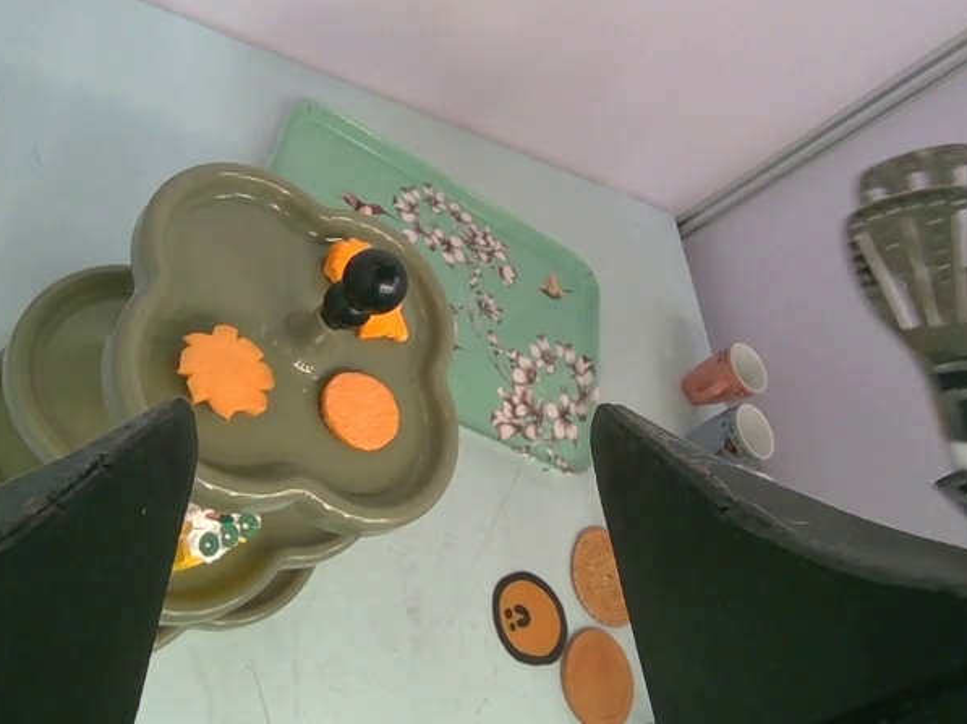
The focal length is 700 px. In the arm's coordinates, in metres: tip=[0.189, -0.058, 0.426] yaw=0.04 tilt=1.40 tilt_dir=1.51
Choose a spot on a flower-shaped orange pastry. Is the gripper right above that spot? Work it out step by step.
Flower-shaped orange pastry: at (224, 368)
Spot straight below the gripper: (82, 616)
Error right in the image ≈ 0.005 m
Error up in the image ≈ 0.078 m
Image right, in the arm's axes = (cos(yaw), sin(yaw)) = (cos(0.04), sin(0.04)) = (0.999, 0.040)
Image up, in the arm's axes = (-sin(yaw), cos(yaw)) = (-0.040, 0.999)
Move = error right × image right + error up × image up = 0.005 × (0.999, 0.040) + 0.078 × (-0.040, 0.999) = (0.002, 0.078) m
Goal = tip + move = (0.189, -0.058) + (0.002, 0.078) = (0.191, 0.020) m
Distance to move = √(0.002² + 0.078²) = 0.078 m
Lined up (within 0.02 m)? 0.078 ≥ 0.02, so no
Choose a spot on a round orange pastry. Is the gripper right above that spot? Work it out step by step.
Round orange pastry: at (357, 399)
Spot straight below the gripper: (82, 616)
Error right in the image ≈ 0.077 m
Error up in the image ≈ 0.083 m
Image right, in the arm's axes = (cos(yaw), sin(yaw)) = (cos(0.04), sin(0.04)) = (0.999, 0.040)
Image up, in the arm's axes = (-sin(yaw), cos(yaw)) = (-0.040, 0.999)
Move = error right × image right + error up × image up = 0.077 × (0.999, 0.040) + 0.083 × (-0.040, 0.999) = (0.074, 0.086) m
Goal = tip + move = (0.189, -0.058) + (0.074, 0.086) = (0.263, 0.028) m
Distance to move = √(0.074² + 0.086²) = 0.113 m
Lined up (within 0.02 m)? 0.113 ≥ 0.02, so no
